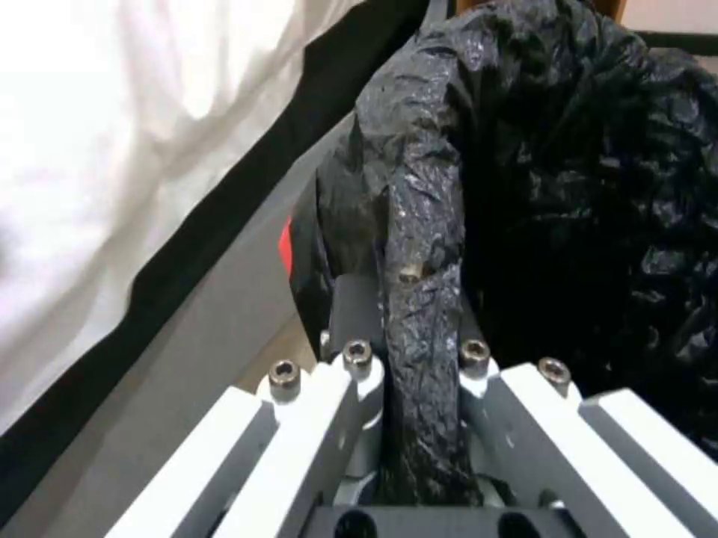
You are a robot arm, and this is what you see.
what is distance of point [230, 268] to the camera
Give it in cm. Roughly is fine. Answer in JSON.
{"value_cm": 48}
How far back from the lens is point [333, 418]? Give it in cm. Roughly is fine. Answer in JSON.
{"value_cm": 8}
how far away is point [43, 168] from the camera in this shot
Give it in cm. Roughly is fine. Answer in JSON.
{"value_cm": 20}
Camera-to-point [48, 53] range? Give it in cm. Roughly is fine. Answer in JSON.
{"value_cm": 19}
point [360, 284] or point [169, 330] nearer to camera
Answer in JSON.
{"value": "point [360, 284]"}
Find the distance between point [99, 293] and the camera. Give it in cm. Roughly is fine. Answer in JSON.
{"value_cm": 25}
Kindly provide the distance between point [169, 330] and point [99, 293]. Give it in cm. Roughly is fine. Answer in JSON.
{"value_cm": 17}
